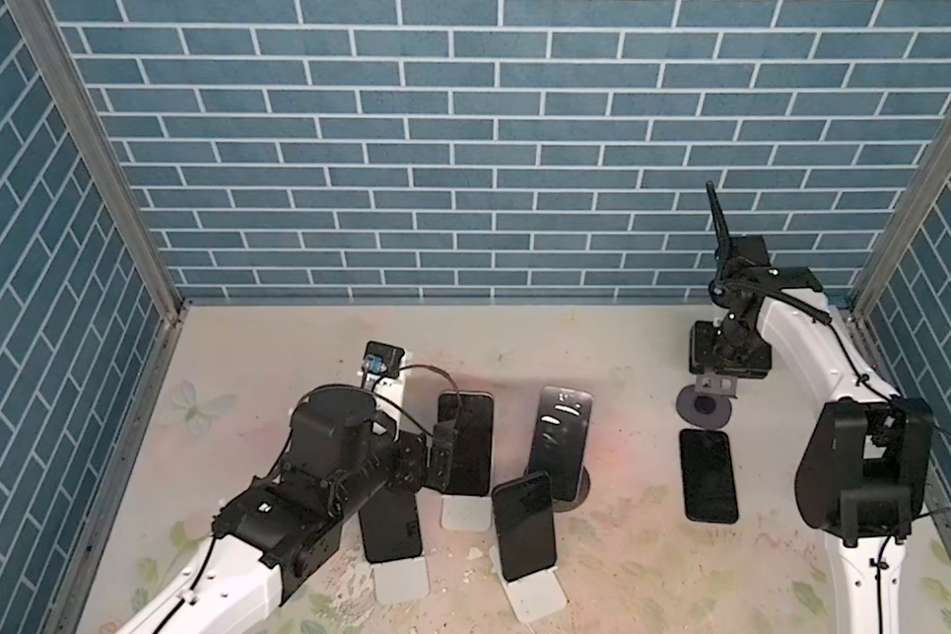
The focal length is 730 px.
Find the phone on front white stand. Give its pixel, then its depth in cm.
(527, 555), 88.6 cm
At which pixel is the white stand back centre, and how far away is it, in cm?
(469, 513), 97.8 cm
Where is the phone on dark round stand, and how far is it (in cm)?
(562, 436), 95.2 cm
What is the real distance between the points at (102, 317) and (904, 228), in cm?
123.8
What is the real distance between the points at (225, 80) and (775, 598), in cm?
98.7
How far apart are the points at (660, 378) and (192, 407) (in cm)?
72.9
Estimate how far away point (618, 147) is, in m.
1.05
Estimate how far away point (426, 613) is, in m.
0.90
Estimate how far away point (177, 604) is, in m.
0.50
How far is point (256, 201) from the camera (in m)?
1.12
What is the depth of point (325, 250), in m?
1.20
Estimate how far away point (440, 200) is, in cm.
112.1
